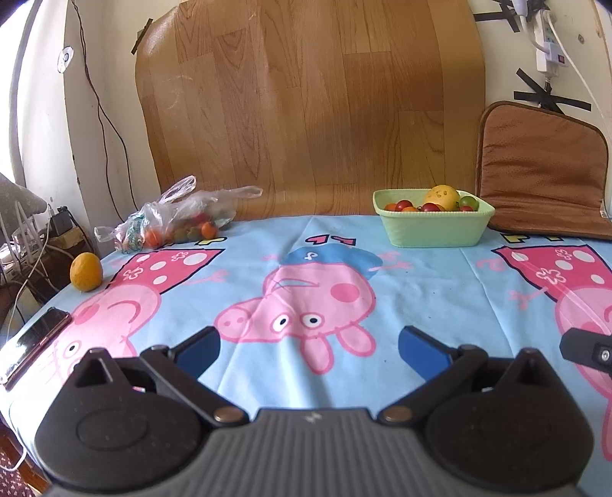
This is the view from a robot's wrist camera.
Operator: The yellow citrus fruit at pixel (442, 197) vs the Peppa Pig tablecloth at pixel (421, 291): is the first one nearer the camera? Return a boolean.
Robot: false
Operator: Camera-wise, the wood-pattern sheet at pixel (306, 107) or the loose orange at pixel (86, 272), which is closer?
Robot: The loose orange.
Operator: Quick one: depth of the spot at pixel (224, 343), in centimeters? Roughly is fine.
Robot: I'd estimate 24 cm.
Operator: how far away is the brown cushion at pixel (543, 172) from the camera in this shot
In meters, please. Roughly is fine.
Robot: Approximately 0.42 m.
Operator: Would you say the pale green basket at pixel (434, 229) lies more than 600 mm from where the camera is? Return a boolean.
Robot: false
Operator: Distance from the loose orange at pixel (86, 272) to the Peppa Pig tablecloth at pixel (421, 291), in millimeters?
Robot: Around 476 mm, point to point.
